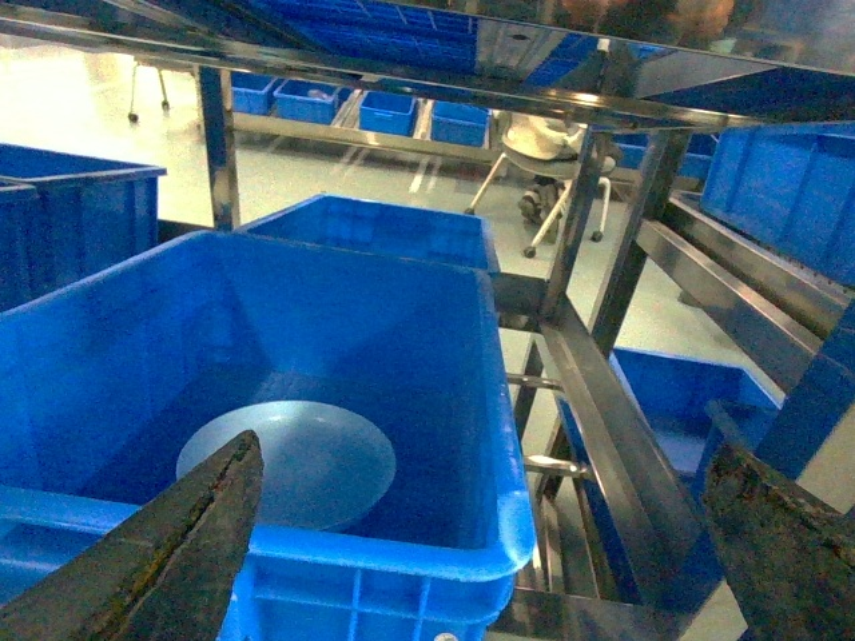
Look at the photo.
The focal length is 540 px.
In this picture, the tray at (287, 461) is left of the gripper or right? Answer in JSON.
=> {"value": "left"}
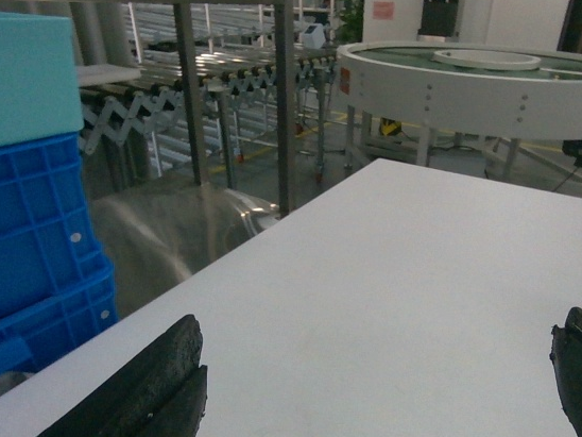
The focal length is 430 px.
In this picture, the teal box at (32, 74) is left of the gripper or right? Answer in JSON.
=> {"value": "left"}
